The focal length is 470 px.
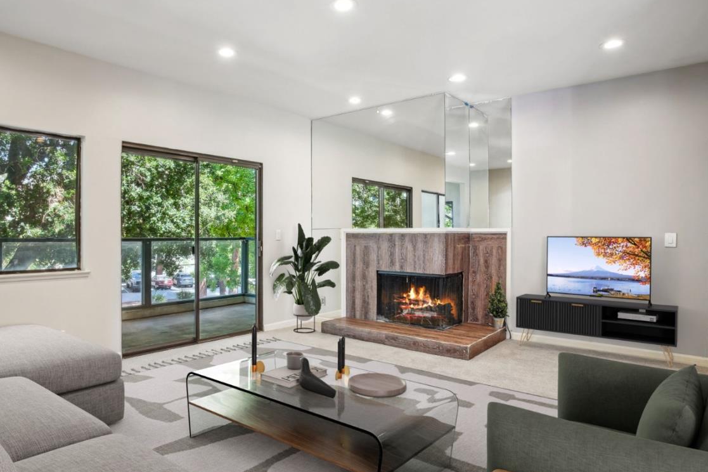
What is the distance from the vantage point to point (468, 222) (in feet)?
17.5

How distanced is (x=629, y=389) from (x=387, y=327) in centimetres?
344

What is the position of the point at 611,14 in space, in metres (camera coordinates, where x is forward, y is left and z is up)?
(3.47, -1.80, 1.55)

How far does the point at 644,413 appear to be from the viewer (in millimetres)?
1597

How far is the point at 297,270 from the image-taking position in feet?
18.6

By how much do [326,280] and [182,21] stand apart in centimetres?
349

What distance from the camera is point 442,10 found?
3328mm

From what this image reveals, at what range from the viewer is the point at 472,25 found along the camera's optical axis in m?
3.57

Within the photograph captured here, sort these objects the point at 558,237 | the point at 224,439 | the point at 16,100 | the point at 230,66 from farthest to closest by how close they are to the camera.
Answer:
1. the point at 558,237
2. the point at 230,66
3. the point at 16,100
4. the point at 224,439

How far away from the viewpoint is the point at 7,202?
11.7 feet

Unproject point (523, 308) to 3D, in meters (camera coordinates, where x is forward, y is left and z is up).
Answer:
(5.04, -1.74, -0.75)

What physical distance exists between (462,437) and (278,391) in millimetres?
1102

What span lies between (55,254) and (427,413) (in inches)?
134

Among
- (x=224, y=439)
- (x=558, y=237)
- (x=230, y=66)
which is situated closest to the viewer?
(x=224, y=439)

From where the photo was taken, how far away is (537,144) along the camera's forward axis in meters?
5.36

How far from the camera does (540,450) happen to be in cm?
135

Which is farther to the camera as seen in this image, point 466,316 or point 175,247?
point 466,316

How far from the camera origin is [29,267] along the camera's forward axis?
12.1 ft

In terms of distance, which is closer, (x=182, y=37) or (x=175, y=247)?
(x=182, y=37)

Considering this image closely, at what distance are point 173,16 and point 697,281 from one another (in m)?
5.05

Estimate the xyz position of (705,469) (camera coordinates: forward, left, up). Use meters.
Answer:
(1.17, -0.81, -0.54)

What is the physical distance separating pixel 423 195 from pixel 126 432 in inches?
151

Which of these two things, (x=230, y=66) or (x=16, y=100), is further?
(x=230, y=66)
